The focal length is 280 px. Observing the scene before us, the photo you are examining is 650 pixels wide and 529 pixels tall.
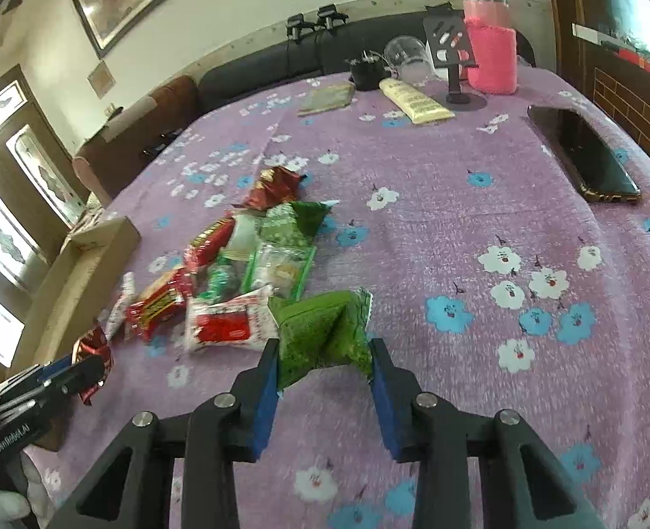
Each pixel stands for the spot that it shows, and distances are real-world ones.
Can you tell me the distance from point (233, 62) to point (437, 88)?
1496 millimetres

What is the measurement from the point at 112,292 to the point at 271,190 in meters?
0.224

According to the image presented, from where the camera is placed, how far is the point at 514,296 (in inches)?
5.06

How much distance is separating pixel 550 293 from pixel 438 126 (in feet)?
0.716

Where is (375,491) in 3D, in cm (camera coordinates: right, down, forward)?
(2.2, 9.9, 9.2)

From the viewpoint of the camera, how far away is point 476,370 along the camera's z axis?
114 millimetres

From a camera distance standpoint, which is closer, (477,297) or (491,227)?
(477,297)

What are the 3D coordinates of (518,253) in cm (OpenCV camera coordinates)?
(12.0, -0.8, 14.4)

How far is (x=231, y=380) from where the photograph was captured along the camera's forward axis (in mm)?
151

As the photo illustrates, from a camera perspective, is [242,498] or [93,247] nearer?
[242,498]

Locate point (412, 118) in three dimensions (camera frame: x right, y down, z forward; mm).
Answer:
(99, -166, 277)

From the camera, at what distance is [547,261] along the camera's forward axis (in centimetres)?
13.3

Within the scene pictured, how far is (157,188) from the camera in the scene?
0.396 metres

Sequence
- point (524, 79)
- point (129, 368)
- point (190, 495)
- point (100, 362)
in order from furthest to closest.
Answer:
point (524, 79)
point (129, 368)
point (100, 362)
point (190, 495)

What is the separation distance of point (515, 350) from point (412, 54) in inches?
17.84

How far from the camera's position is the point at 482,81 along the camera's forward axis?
28.4cm

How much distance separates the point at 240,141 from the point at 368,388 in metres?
0.404

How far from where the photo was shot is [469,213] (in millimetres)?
175

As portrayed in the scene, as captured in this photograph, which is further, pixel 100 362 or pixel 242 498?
pixel 100 362

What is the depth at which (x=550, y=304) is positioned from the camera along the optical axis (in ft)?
0.385

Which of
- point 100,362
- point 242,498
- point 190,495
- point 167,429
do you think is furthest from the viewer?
point 100,362

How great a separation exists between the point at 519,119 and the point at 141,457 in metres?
0.385

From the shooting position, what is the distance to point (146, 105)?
46.09 inches
